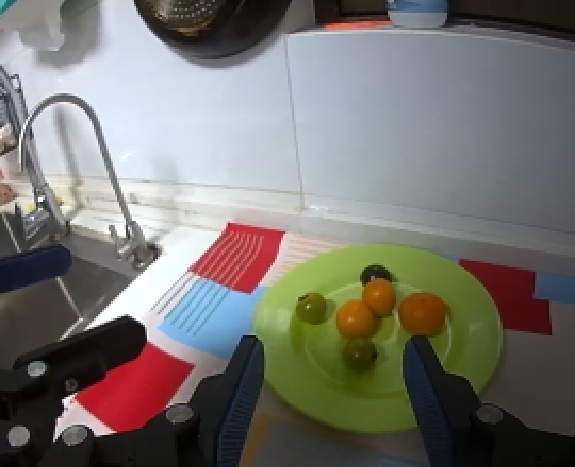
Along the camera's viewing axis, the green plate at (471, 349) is 0.268 m out.
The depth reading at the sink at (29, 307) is 0.455 m.
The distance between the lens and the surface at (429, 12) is 0.272 m.
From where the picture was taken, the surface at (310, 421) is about 0.255 m away.
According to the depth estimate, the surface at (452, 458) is 0.063 m from the camera.
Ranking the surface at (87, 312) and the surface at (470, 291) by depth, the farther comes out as the surface at (87, 312).
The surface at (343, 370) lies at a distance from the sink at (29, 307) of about 0.476 m.
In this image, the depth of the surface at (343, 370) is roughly 0.286 m.
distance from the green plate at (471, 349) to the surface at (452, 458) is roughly 0.241 m
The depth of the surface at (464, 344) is 0.275 m.
